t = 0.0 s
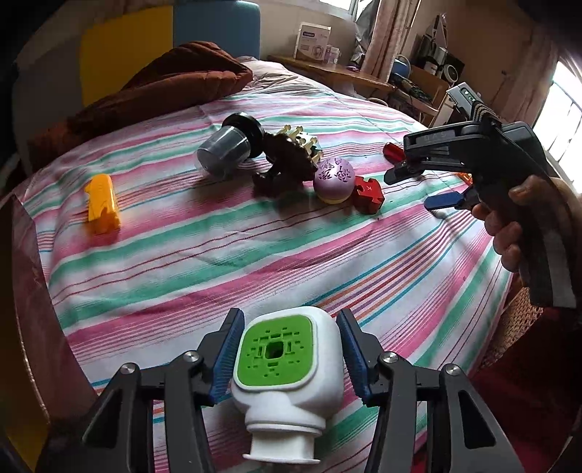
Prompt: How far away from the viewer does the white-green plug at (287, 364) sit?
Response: The distance from the camera to the white-green plug at (287, 364) is 80 millimetres.

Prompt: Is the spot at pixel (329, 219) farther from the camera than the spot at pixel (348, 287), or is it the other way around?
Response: Seen from the camera, of the spot at pixel (329, 219) and the spot at pixel (348, 287) the further one is the spot at pixel (329, 219).

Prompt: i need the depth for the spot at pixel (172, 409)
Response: The depth of the spot at pixel (172, 409) is 48 millimetres.

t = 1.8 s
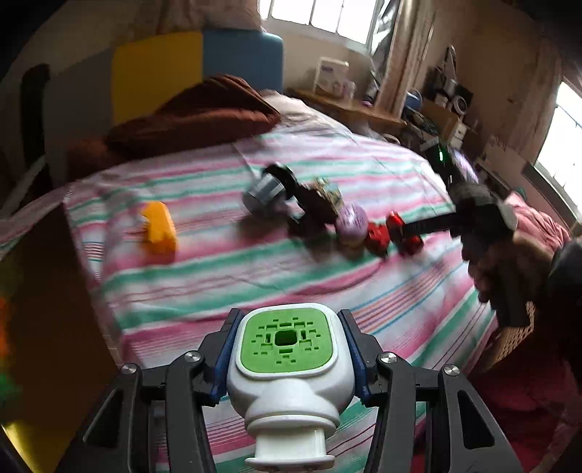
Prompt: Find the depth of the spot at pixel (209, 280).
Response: The estimated depth of the spot at pixel (209, 280) from the camera is 203 millimetres.

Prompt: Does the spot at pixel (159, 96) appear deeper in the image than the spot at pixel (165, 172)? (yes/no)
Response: Yes.

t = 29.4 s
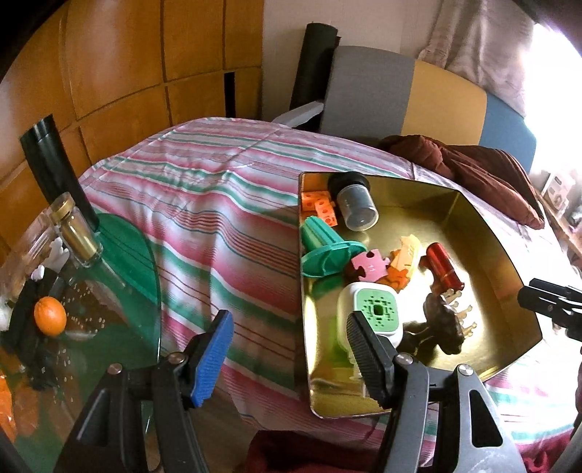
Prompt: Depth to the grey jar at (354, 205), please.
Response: The distance between the lens and the grey jar at (354, 205) is 255 millimetres.

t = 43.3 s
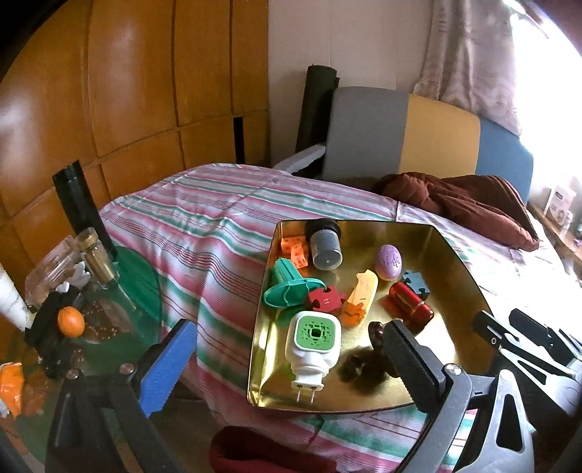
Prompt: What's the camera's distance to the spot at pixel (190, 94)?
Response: The camera sees the spot at pixel (190, 94) at a depth of 730 millimetres.

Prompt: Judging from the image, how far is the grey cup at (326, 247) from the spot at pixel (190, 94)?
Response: Measured point to point, the grey cup at (326, 247) and the spot at pixel (190, 94) are 950 millimetres apart.

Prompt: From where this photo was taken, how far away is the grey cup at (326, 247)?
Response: Looking through the camera, the grey cup at (326, 247) is about 309 millimetres away.

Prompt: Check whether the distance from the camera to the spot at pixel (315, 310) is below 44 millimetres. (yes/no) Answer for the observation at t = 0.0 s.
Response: No.

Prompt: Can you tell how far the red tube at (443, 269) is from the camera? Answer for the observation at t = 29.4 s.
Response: The camera is separated from the red tube at (443, 269) by 220 millimetres.

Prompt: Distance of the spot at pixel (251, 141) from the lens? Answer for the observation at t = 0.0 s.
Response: Relative to the camera, the spot at pixel (251, 141) sits at a depth of 204 millimetres.

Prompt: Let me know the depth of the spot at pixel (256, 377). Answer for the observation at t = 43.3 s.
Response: The camera is separated from the spot at pixel (256, 377) by 180 millimetres.

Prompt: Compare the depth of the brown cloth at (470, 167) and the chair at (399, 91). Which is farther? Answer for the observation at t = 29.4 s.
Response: Between the chair at (399, 91) and the brown cloth at (470, 167), the one that lies farther from the camera is the chair.

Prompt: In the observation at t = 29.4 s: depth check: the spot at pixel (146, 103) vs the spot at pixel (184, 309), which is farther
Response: When the spot at pixel (146, 103) and the spot at pixel (184, 309) are compared by camera distance, the farther is the spot at pixel (146, 103).

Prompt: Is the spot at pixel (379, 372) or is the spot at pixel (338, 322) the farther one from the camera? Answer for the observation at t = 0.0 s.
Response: Of the two, the spot at pixel (379, 372) and the spot at pixel (338, 322), the farther is the spot at pixel (338, 322).

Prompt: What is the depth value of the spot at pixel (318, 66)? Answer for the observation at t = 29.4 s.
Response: The camera depth at the spot at pixel (318, 66) is 816 millimetres.

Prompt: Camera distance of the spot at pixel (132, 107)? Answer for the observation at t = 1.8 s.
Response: As far as I can tell, the spot at pixel (132, 107) is 566 millimetres from the camera.

